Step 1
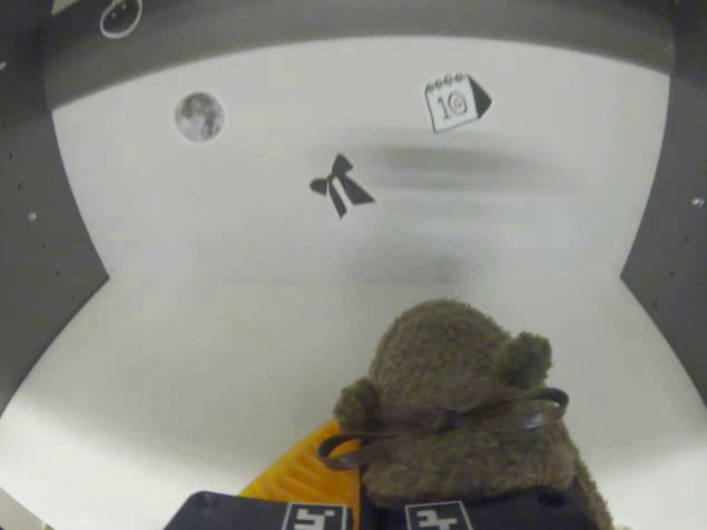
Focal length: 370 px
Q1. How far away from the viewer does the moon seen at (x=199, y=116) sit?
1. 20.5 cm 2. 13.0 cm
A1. 1.

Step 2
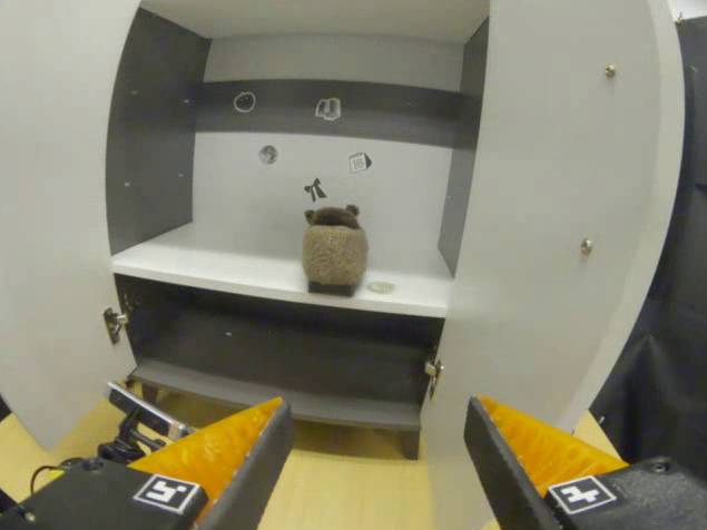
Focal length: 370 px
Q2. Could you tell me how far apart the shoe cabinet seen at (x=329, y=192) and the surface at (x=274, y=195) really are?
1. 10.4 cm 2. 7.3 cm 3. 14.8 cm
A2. 1.

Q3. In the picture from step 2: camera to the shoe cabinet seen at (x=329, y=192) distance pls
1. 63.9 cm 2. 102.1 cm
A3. 1.

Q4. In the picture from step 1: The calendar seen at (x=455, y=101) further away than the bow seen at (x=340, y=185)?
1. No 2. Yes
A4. 1.

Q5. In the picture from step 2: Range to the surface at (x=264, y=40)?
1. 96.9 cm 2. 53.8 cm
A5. 2.

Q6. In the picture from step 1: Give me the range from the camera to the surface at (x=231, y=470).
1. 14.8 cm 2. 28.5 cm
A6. 1.

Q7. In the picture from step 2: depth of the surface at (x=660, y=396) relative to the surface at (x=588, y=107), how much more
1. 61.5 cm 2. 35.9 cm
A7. 1.

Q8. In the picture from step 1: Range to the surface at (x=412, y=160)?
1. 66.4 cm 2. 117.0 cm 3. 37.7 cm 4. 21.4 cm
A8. 4.

